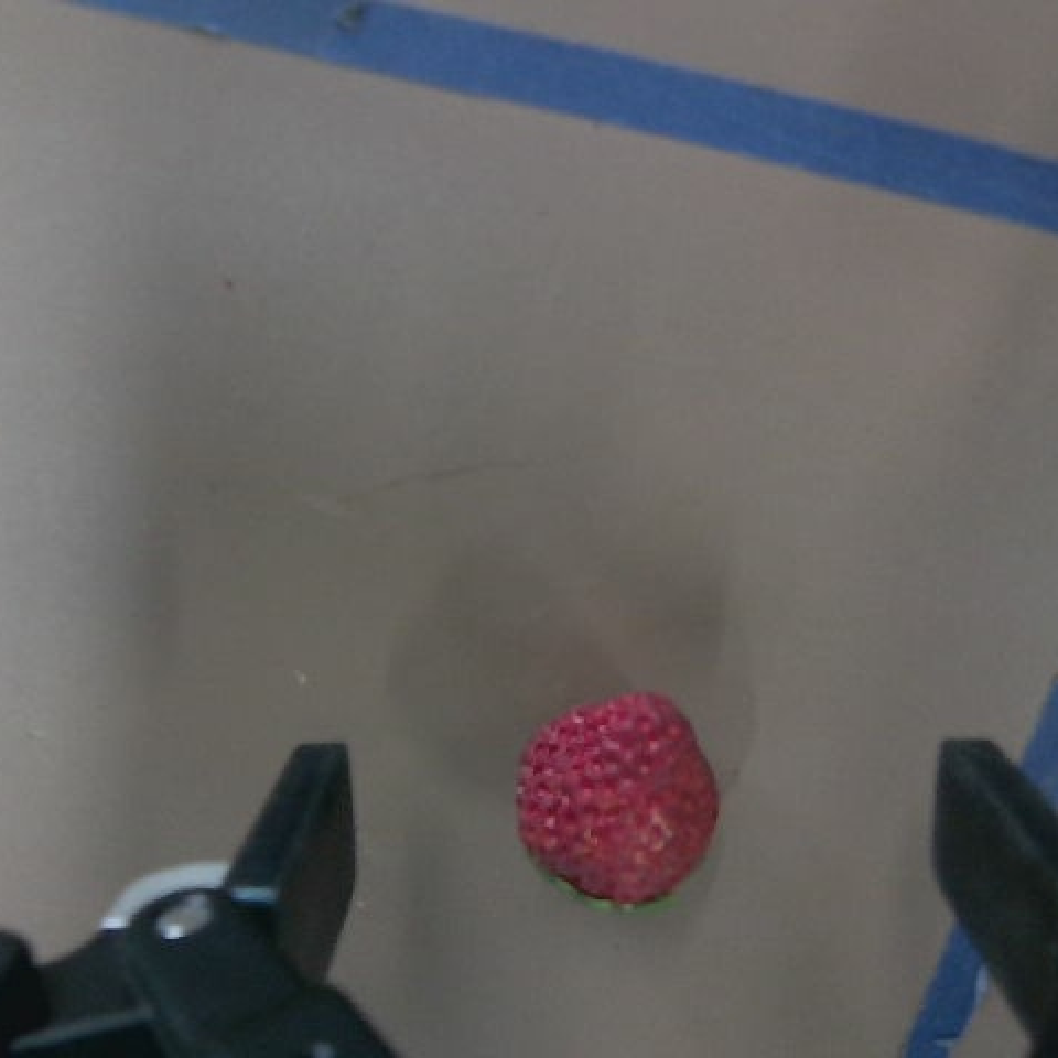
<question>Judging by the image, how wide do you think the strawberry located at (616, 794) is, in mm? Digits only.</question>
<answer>31</answer>
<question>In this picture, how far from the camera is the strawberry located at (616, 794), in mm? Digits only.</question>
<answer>153</answer>
